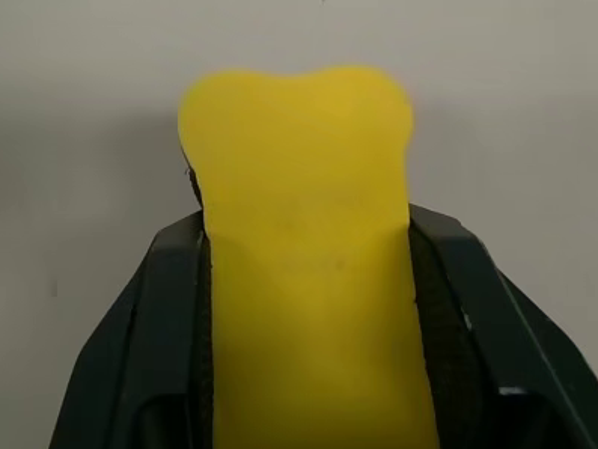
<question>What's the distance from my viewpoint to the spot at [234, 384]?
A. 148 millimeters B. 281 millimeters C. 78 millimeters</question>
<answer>C. 78 millimeters</answer>
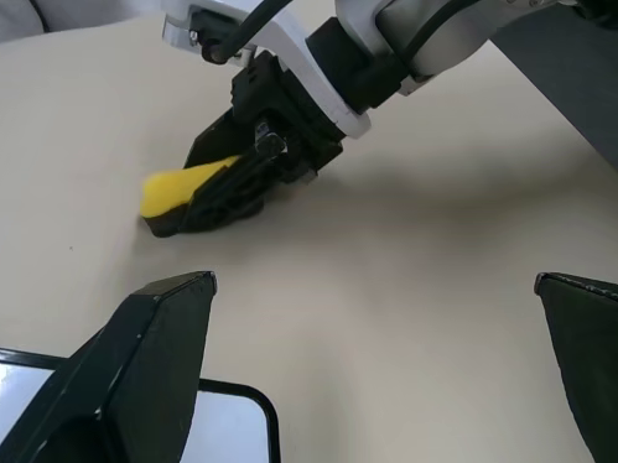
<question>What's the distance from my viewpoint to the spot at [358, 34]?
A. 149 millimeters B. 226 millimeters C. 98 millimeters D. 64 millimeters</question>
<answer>B. 226 millimeters</answer>
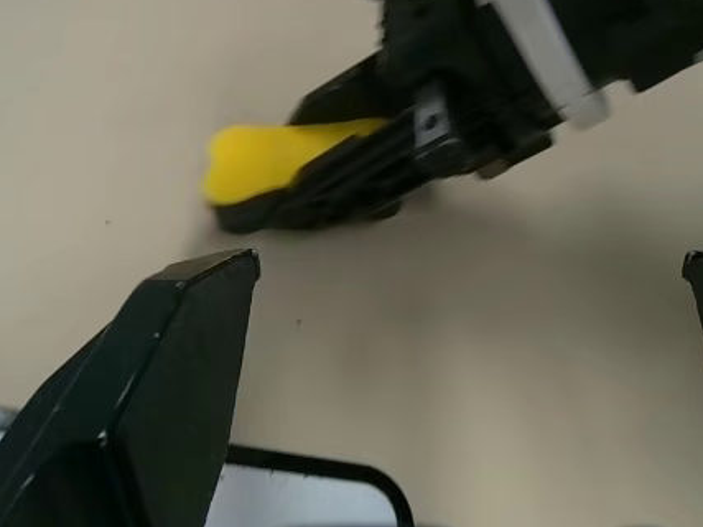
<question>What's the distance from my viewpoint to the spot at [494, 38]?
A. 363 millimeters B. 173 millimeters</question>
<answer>B. 173 millimeters</answer>
